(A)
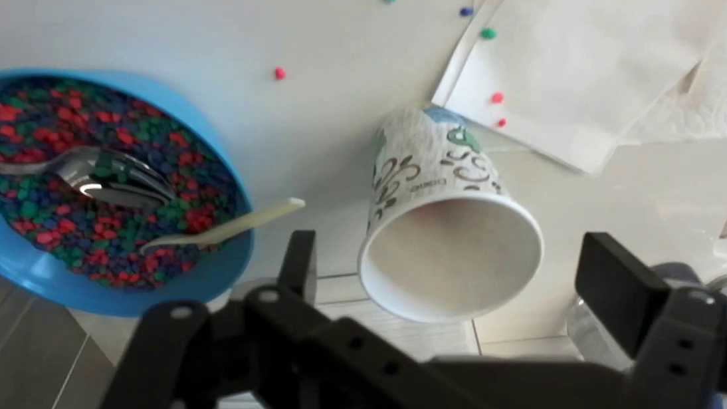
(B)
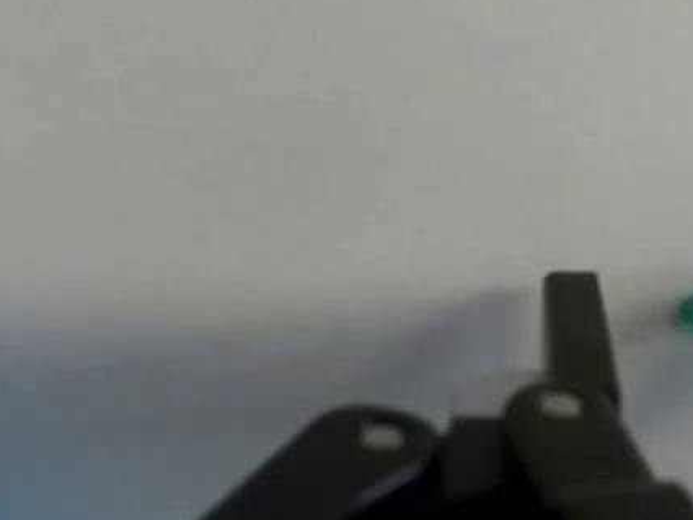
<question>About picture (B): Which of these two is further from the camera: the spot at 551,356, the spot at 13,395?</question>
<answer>spot at 13,395</answer>
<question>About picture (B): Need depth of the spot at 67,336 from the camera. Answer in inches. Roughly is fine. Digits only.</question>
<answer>8</answer>
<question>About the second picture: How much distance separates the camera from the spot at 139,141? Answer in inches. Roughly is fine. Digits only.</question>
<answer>7</answer>
